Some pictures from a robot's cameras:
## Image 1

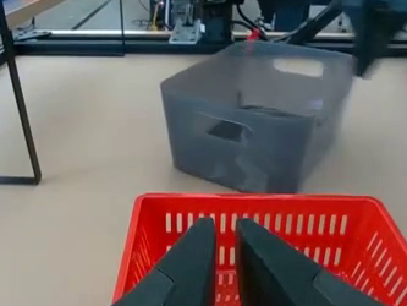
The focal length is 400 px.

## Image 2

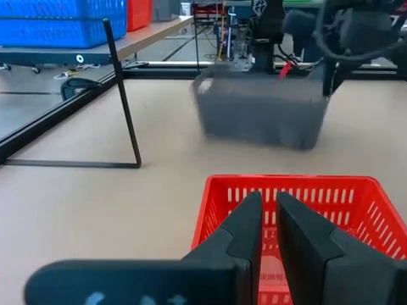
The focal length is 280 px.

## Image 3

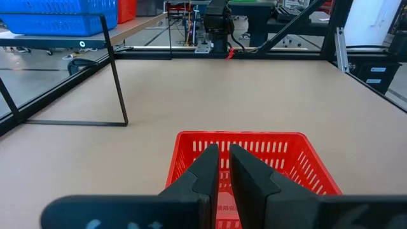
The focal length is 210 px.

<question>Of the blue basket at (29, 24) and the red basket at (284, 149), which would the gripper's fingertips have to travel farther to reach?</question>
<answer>the blue basket</answer>
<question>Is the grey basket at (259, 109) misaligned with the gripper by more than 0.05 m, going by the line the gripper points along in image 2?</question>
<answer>no</answer>
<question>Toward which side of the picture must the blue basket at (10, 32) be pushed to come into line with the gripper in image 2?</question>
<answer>right</answer>
